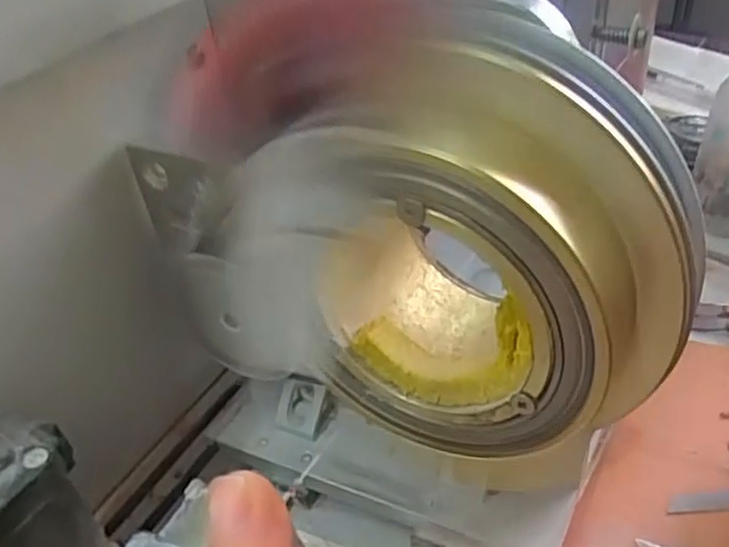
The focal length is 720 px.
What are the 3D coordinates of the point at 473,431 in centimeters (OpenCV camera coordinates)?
(3.0, 4.4, 19.4)

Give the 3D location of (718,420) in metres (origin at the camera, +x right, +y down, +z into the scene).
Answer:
(0.170, 0.070, 0.320)

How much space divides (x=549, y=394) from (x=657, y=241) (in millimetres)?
45

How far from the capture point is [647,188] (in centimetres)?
14.9

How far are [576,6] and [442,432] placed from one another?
541 mm

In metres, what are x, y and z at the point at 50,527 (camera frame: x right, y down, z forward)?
(-0.085, 0.071, 0.209)

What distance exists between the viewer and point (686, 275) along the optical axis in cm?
15.9

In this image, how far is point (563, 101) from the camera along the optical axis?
0.482 feet

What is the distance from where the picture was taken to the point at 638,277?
161mm

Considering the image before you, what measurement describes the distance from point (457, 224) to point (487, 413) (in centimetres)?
5.8

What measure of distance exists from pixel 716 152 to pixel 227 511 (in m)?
0.401

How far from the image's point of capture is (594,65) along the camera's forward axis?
0.157m

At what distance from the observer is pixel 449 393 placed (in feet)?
0.629

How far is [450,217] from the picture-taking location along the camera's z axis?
154 millimetres

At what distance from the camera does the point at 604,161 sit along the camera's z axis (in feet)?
0.486

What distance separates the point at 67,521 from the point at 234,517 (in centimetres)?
11.4

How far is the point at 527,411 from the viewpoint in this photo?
6.95 inches

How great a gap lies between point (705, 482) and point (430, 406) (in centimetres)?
17.2
